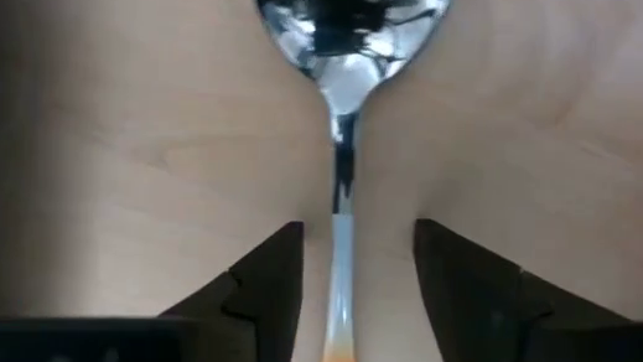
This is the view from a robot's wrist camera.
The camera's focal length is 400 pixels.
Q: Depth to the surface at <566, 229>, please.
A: Around 9.2 centimeters.
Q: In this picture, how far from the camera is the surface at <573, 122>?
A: Around 8.2 centimeters.
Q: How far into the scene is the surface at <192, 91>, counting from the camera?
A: Around 8.5 centimeters.
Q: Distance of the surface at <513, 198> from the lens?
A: Around 9.0 centimeters.
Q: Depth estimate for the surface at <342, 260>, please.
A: Around 9.9 centimeters.
